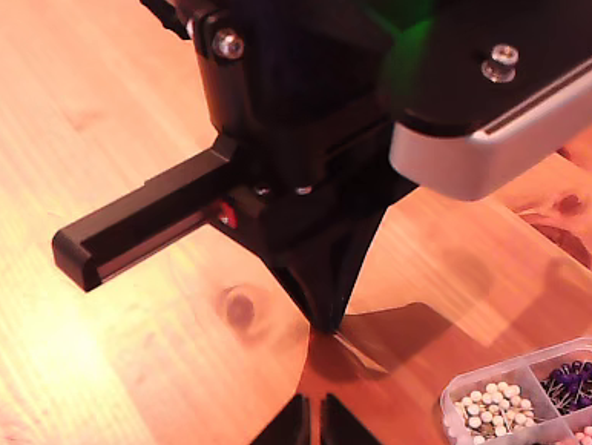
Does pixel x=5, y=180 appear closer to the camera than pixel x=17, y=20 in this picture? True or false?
true
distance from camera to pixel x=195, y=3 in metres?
The depth of pixel x=195, y=3 is 0.171 m.
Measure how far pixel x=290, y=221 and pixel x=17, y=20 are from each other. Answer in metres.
The estimated distance from pixel x=17, y=20 to pixel x=290, y=221 is 0.346 m.
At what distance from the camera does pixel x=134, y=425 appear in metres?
From the viewpoint of this photo, pixel x=134, y=425 is 0.253 m away.
